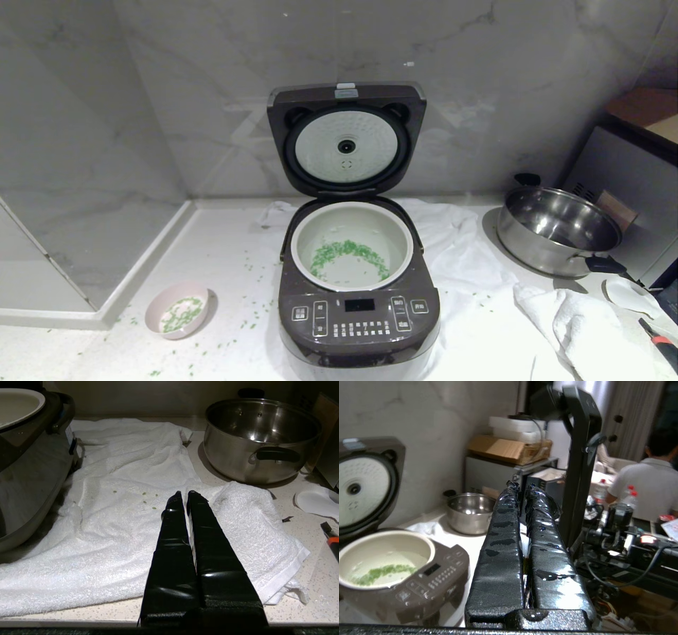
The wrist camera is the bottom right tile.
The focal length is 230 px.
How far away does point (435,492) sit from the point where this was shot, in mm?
1144 mm
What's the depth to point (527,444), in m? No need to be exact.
1.13 m
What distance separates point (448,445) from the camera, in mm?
1127 mm
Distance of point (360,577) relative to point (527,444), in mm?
875 mm
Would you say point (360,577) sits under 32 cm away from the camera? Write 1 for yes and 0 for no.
0
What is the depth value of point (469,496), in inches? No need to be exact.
45 in
